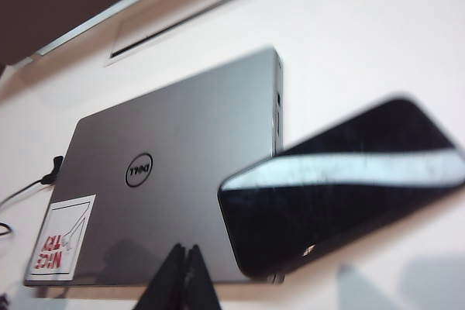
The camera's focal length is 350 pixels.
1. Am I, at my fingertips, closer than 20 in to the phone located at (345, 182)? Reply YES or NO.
YES.
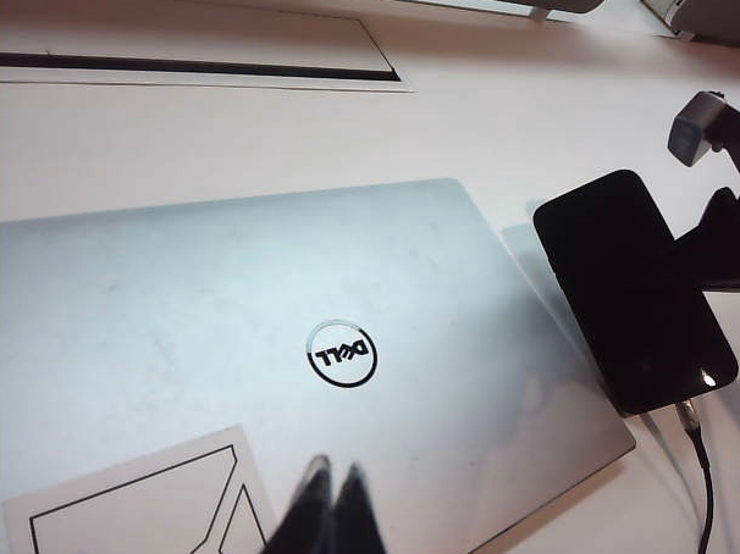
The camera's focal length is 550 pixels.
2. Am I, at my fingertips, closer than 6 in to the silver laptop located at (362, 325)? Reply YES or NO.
NO.
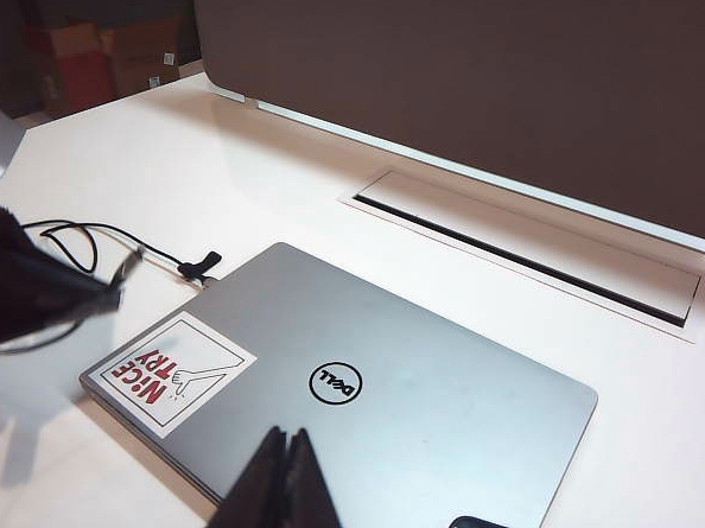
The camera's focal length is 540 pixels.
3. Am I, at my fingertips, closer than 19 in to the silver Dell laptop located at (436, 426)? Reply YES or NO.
YES.
